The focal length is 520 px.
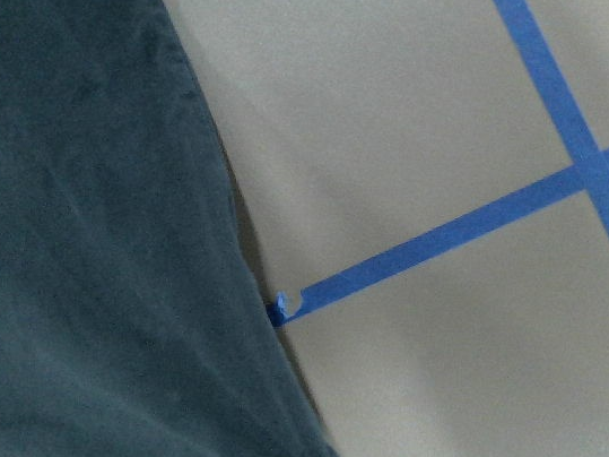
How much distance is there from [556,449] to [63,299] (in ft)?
0.652

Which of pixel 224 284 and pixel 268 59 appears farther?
pixel 268 59

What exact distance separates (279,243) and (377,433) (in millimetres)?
86

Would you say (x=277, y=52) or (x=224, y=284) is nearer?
(x=224, y=284)

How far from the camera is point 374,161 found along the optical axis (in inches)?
8.18

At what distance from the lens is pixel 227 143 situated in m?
0.217

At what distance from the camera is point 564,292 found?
0.197 m

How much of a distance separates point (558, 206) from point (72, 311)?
0.623 feet

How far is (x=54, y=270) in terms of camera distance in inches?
8.08

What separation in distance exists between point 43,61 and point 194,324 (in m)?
0.124

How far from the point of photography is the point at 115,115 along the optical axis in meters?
0.210

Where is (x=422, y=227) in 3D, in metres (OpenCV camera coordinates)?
(0.046, 0.000, 0.205)

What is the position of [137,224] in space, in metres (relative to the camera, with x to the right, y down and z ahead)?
(-0.066, -0.002, 0.203)

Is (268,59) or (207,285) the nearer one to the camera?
(207,285)

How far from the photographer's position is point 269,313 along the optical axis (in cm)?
21.5

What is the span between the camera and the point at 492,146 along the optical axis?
0.200 m

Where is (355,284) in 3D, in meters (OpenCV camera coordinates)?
(0.020, 0.022, 0.209)

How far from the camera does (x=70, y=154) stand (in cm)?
20.9

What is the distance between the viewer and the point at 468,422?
0.668 feet

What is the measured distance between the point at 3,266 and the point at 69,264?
0.093 ft

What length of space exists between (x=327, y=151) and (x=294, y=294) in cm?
6.0
